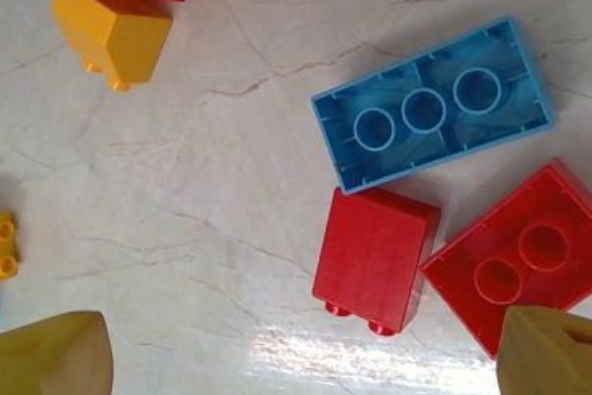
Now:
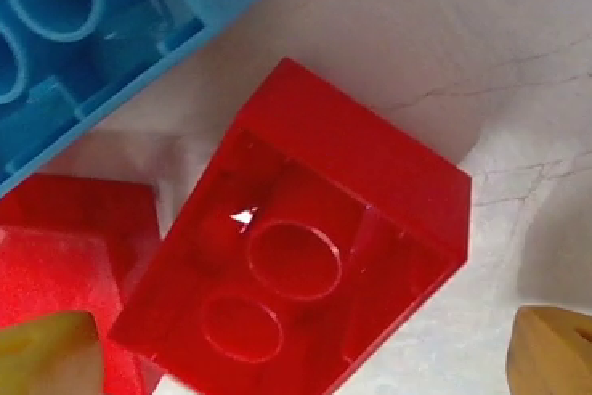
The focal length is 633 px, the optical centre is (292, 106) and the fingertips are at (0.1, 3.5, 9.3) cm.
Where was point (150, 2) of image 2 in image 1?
[511, 110]
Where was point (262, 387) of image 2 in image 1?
[495, 319]
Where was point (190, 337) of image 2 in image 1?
[465, 280]
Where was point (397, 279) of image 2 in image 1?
out of view
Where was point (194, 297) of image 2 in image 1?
[479, 257]
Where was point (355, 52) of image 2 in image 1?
[590, 165]
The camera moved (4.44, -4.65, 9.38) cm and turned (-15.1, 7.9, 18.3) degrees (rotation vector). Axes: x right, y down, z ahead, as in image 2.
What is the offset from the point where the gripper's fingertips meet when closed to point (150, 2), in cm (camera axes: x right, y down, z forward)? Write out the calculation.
Same point in image 1: (511, 110)
Lens distortion: small
With the camera's turn undone = (511, 110) rotated by (15.1, -7.9, -18.3) degrees = (389, -112)
Parallax in x = 389 - 150 = 239 px
Pixels from centre = 389 - 292 = 97 px
Depth = (focal length · move right - pixels from centre · move ahead) / parallax = (633 · 4.44 - 97 · 9.38) / 239 = (2810.52 - 909.86) / 239 = 1900.66 / 239 = 8.0 cm
Right of the camera = (x - centre x) · depth / focal length = (150 - 292) · 8.0 / 633 = -1.8 cm
Down from the camera = (y - centre y) · depth / focal length = (2 - 106) · 8.0 / 633 = -1.3 cm
Offset = (right, down, depth) - fingertips = (-1.8, -1.3, 8.0) - (0.1, 3.5, 9.3) = (-1.9, -4.8, -1.3) cm
Would the fingertips close on that exact spot? no
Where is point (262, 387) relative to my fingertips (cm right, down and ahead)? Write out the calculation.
Same point in image 1: (495, 319)
Lens distortion: small
With the camera's turn undone = (495, 319) rotated by (15.1, -7.9, -18.3) degrees = (424, 88)
Parallax in y = 88 - 387 = -299 px
Pixels from centre = 88 - 106 = -18 px
Depth = (focal length · move down - pixels from centre · move ahead) / parallax = (633 · (-4.65) - (-18) · 9.38) / (-299) = (-2943.45 - (-168.84)) / (-299) = -2774.61 / (-299) = 9.3 cm
Right of the camera = (x - centre x) · depth / focal length = (262 - 292) · 9.3 / 633 = -0.4 cm
Down from the camera = (y - centre y) · depth / focal length = (387 - 106) · 9.3 / 633 = 4.1 cm
Offset = (right, down, depth) - fingertips = (-0.4, 4.1, 9.3) - (0.1, 3.5, 9.3) = (-0.5, 0.6, 0.0) cm
Would the fingertips close on that exact spot? yes
